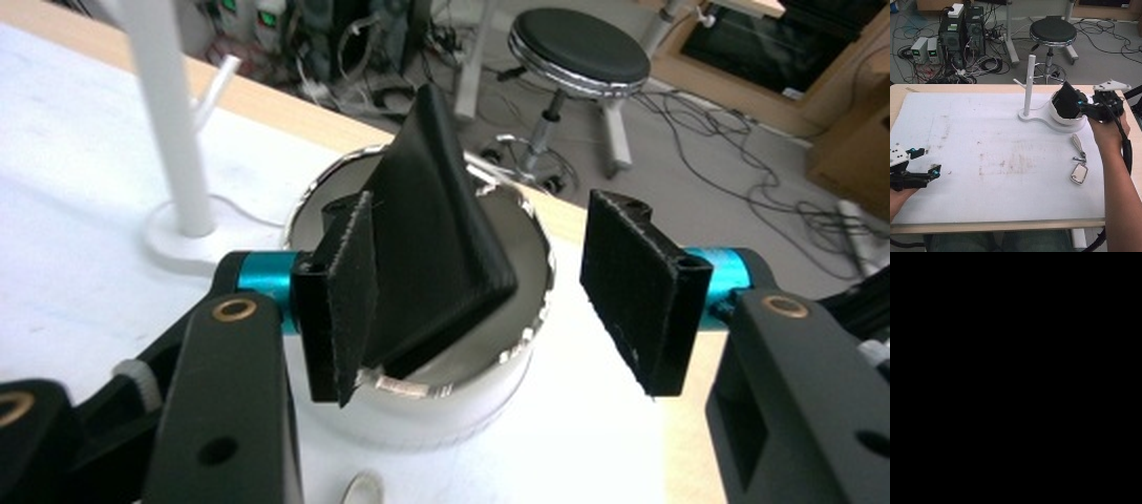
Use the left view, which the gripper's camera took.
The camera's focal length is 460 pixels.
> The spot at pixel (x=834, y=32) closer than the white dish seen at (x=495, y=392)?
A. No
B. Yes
A
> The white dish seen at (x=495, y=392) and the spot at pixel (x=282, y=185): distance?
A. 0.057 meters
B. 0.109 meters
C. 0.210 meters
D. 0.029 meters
C
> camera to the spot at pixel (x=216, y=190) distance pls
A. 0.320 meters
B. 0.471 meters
A
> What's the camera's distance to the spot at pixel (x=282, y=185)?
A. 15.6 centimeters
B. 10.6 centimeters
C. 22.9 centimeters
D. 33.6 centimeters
D
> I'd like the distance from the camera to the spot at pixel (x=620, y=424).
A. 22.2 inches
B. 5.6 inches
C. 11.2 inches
C
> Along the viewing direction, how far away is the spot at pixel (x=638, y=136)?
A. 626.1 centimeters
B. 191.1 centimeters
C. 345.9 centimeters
B
